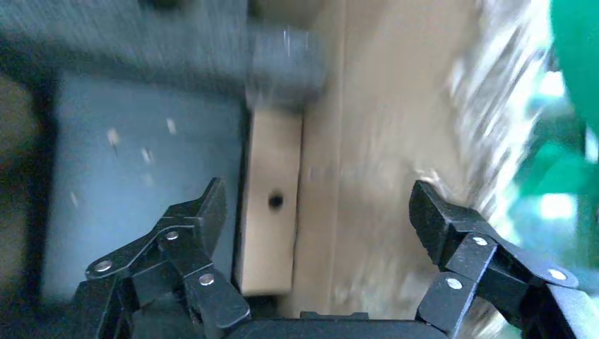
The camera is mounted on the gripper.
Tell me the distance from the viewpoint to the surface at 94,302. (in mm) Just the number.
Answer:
78
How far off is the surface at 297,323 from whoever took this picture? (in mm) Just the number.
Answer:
71
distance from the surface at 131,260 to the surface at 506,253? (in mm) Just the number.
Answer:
119
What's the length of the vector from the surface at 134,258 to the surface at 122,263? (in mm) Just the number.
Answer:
3
